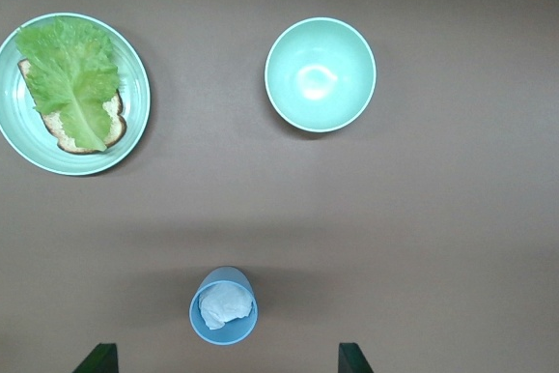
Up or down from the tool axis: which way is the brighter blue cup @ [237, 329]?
You'd move down.

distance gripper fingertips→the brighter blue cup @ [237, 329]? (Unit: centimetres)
It's 31.6 centimetres.

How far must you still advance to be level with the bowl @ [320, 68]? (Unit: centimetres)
Close to 34.5 centimetres.

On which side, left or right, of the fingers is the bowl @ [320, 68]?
Pretty sure it's right.

